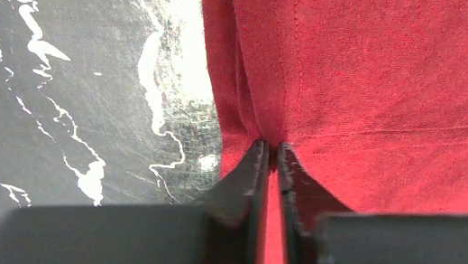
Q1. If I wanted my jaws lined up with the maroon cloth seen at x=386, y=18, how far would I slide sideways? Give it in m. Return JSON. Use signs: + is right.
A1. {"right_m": 0.040}

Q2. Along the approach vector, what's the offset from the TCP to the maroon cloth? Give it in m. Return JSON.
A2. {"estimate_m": 0.020}

